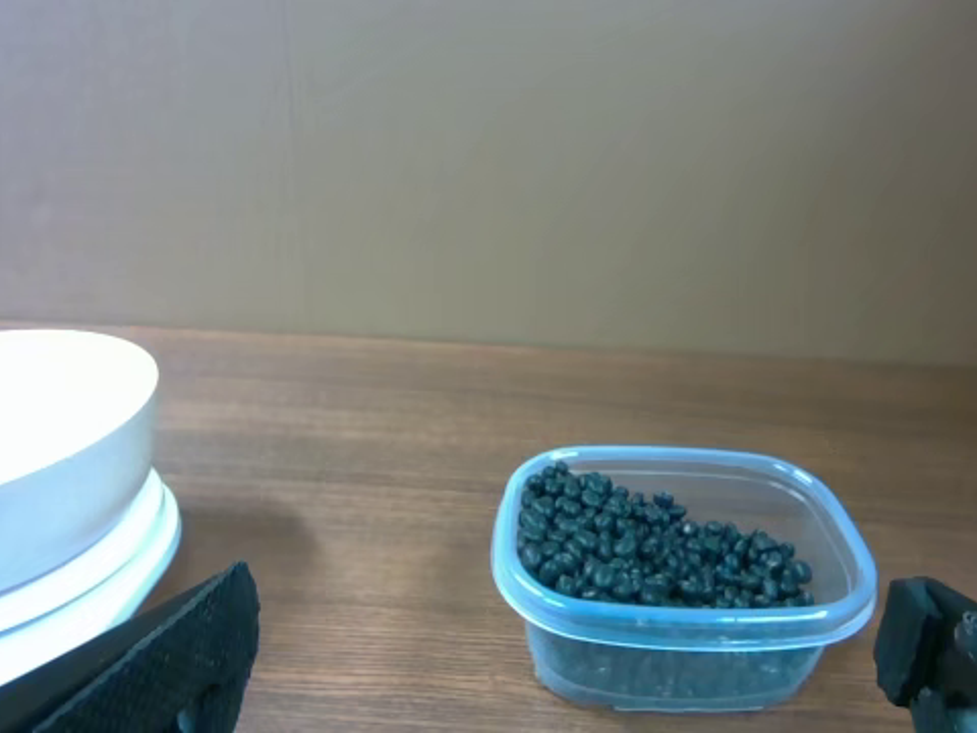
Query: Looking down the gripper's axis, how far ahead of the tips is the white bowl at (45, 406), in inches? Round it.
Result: 10 inches
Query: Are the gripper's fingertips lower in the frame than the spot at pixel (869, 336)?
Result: yes
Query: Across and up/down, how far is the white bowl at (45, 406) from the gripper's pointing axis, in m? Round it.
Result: 0.29 meters left, then 0.10 meters down
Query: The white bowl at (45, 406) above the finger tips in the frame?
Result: yes
